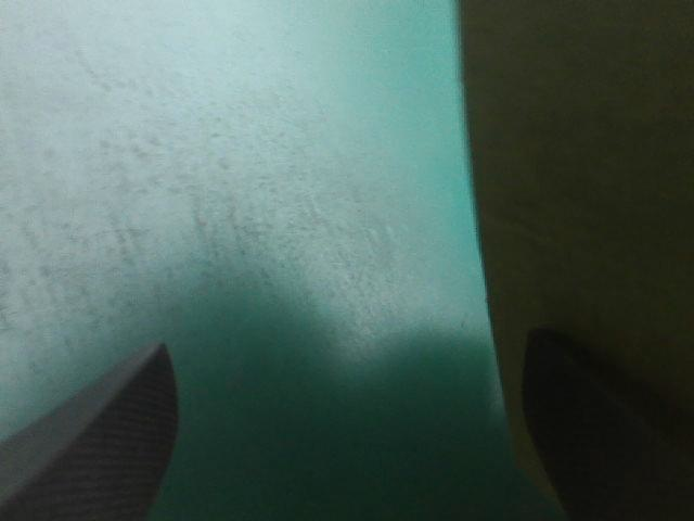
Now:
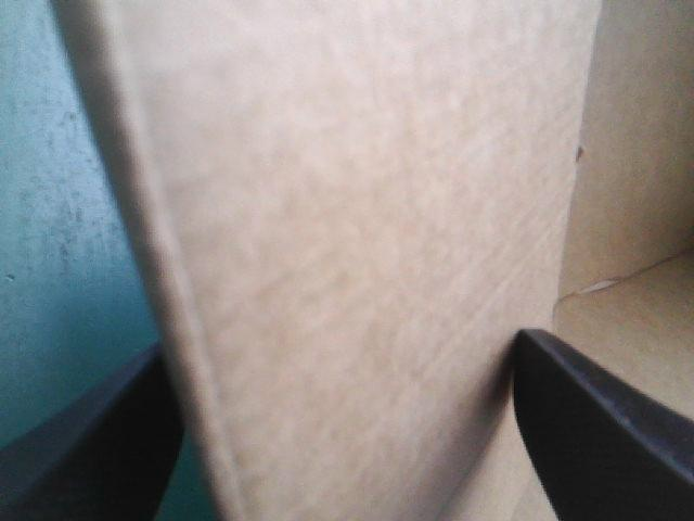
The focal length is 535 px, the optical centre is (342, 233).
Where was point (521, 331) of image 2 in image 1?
on the gripper
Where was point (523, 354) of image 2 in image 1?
on the gripper
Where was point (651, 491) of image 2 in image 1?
on the gripper
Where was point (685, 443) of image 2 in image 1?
on the gripper
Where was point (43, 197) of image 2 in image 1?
out of view
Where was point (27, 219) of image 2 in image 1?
out of view
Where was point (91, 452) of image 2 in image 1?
on the gripper
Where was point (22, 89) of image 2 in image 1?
out of view
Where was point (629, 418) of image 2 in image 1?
on the gripper
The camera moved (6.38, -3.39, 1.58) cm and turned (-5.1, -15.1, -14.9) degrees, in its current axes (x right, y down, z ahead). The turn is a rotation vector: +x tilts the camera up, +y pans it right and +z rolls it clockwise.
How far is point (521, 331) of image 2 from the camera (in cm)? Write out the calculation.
In image 1: it moves with the camera, so can't triangulate
Depth: about 11.6 cm
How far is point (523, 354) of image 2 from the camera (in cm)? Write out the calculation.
In image 1: it moves with the camera, so can't triangulate
Depth: about 11.4 cm
